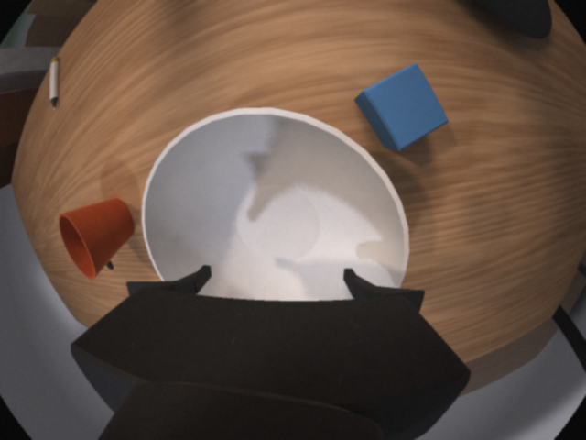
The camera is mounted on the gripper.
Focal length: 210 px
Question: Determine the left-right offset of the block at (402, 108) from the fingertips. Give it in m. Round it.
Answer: Close to 0.08 meters right.

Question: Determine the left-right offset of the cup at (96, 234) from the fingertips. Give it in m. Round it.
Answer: Close to 0.19 meters left.

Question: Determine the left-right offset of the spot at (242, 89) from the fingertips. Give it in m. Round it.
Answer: Close to 0.03 meters left.

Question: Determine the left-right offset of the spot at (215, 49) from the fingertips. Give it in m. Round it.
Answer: Close to 0.05 meters left.

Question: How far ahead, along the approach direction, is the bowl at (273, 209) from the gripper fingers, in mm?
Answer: I'd say 39 millimeters.

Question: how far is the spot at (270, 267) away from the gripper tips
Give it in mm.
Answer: That's about 56 millimeters.

